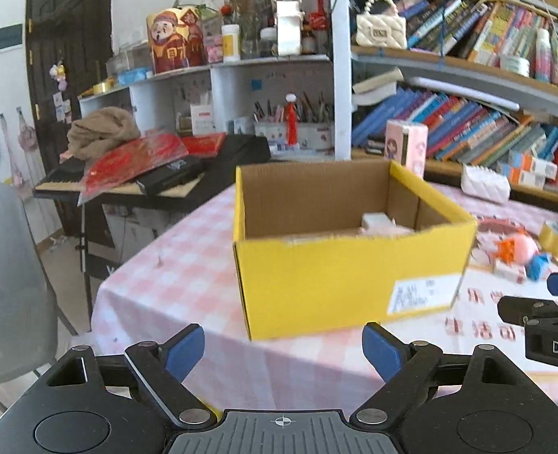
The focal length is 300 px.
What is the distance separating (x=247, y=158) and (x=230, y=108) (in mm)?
285

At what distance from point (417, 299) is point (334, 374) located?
116 mm

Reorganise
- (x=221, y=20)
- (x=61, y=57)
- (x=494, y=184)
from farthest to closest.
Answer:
(x=61, y=57), (x=221, y=20), (x=494, y=184)

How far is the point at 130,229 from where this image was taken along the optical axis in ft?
4.146

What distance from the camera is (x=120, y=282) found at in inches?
14.86

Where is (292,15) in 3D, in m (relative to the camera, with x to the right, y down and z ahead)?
(0.029, -0.496, 0.581)

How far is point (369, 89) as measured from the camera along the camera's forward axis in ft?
2.260

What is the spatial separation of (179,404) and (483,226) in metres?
0.586

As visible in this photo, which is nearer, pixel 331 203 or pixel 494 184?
pixel 331 203

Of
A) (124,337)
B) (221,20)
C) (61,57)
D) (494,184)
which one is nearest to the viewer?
(124,337)

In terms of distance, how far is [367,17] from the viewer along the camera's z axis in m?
0.568

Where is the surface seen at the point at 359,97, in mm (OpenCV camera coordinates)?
(200, -332, 703)

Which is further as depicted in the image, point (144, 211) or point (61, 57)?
point (61, 57)

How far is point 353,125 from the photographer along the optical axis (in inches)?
30.95

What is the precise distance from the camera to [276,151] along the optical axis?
0.892 meters

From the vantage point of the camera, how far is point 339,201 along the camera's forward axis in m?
0.450

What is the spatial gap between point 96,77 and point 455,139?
169.3cm

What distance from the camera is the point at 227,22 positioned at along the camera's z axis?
0.872m

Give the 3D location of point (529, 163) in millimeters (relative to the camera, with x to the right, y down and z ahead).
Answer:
(637, -182, 564)

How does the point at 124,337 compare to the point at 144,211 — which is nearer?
the point at 124,337

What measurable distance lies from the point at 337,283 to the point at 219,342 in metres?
0.143

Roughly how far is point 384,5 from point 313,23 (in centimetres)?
21.9

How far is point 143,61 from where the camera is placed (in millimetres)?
963
